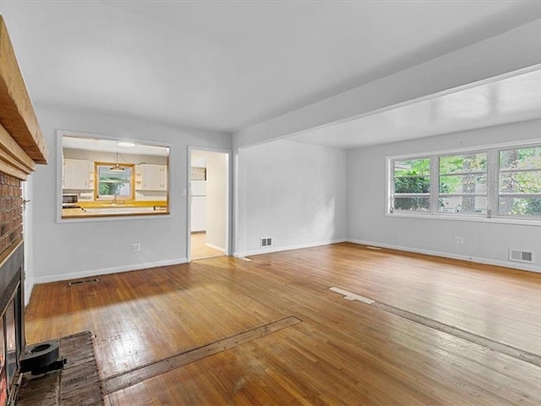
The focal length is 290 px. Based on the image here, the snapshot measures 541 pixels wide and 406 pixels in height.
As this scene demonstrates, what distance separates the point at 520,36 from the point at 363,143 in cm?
475

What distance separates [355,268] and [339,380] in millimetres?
3137

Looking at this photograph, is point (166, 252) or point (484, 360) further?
point (166, 252)

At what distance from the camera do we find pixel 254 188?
5976 mm

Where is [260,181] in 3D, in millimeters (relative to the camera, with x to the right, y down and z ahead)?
(-215, -444, 6063)

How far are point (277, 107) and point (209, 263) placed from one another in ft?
9.42

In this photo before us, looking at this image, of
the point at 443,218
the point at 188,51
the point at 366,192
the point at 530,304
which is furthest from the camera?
the point at 366,192

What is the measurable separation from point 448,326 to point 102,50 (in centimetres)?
397

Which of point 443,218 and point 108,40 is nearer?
point 108,40

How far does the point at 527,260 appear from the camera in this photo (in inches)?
198

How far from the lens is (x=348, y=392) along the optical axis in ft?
6.07

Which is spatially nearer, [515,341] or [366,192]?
[515,341]

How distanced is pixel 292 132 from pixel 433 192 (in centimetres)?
376

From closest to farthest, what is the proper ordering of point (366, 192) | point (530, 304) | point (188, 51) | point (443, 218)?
1. point (188, 51)
2. point (530, 304)
3. point (443, 218)
4. point (366, 192)

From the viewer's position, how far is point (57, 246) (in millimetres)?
3998

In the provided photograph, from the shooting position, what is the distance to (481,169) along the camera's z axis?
5.68m

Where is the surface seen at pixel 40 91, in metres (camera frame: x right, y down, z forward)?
(-2.72, -1.31, 3.37)

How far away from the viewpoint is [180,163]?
505 cm

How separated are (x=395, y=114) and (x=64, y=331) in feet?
16.0

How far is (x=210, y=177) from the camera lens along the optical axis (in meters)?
6.40

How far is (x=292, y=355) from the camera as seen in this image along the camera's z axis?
2.26 metres

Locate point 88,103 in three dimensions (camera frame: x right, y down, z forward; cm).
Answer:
(-243, -132, 381)

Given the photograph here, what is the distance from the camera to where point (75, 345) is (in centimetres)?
225
